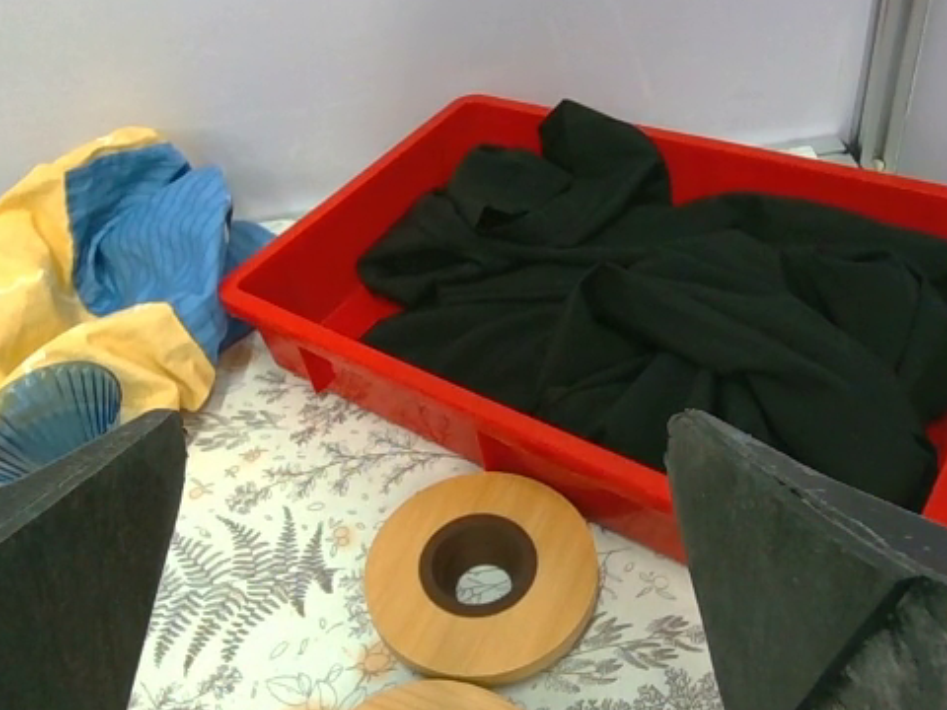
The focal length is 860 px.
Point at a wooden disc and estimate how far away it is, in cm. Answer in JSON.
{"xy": [486, 519], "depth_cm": 45.7}
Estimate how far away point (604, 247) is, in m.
0.57
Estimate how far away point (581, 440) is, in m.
0.41
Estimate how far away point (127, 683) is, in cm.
12.3
